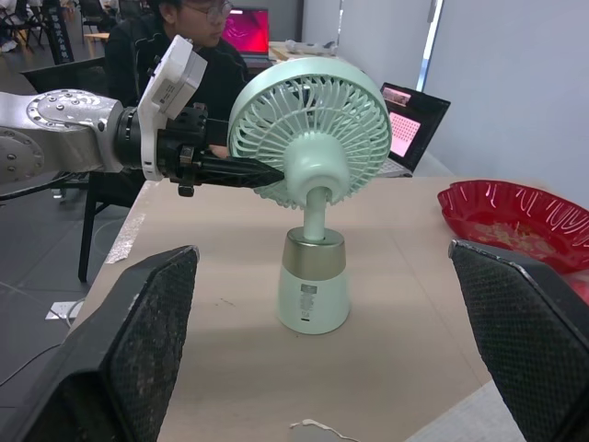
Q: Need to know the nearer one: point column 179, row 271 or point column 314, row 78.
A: Point column 179, row 271.
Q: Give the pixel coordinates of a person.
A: column 167, row 26
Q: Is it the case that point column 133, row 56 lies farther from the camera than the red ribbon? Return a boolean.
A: This photo doesn't show any red ribbon.
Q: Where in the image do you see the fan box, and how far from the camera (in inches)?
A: I don't see any fan box in this image.
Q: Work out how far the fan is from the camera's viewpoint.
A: 11.9in.
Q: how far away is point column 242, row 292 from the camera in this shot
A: 16.2in.
